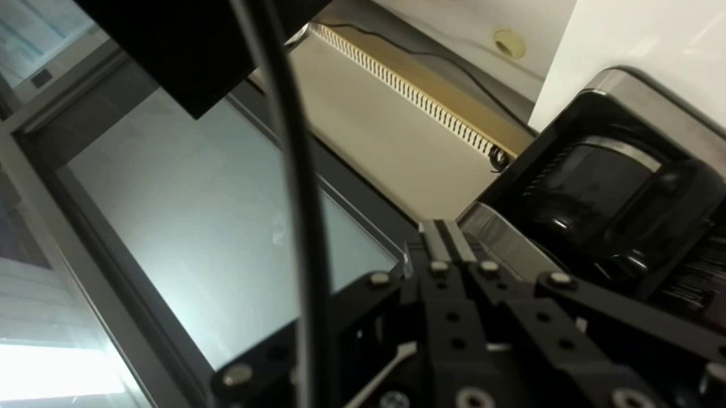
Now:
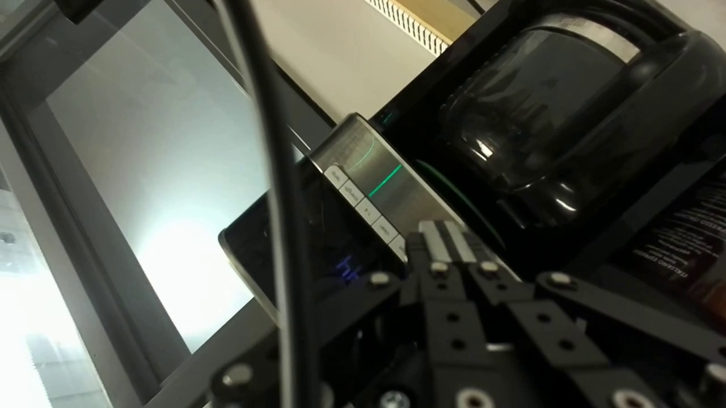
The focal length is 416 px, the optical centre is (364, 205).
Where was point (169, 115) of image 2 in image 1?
[206, 183]
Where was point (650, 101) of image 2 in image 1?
[684, 203]
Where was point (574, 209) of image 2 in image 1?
[646, 267]
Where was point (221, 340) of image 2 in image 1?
hidden
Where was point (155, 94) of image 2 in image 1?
[190, 163]
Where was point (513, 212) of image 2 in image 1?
[604, 269]
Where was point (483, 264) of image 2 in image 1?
on the gripper
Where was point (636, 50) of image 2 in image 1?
[659, 164]
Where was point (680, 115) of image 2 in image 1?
[701, 210]
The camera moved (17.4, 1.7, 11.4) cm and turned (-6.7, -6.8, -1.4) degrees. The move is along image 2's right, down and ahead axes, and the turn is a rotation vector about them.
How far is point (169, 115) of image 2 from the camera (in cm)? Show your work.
Match in image 1: (206, 183)
Lens distortion: small
With the camera's turn undone = (206, 183) rotated by (6.7, 6.8, 1.4) degrees = (260, 132)
Parallax in x = 260 - 169 = 91 px
Pixels from centre = 260 - 364 = -104 px
Depth = (focal length * move right - pixels from centre * move ahead) / parallax = (416 * 17.4 - (-104) * 11.4) / 91 = (7238.4 - (-1185.6)) / 91 = 8424 / 91 = 92.6 cm
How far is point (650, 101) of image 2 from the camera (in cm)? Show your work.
Match in image 1: (684, 203)
Lens distortion: small
With the camera's turn undone = (684, 203) rotated by (6.7, 6.8, 1.4) degrees = (774, 161)
Parallax in x = 774 - 650 = 124 px
Pixels from centre = 774 - 364 = 410 px
Depth = (focal length * move right - pixels from centre * move ahead) / parallax = (416 * 17.4 - 410 * 11.4) / 124 = (7238.4 - 4674) / 124 = 2564.4 / 124 = 20.7 cm
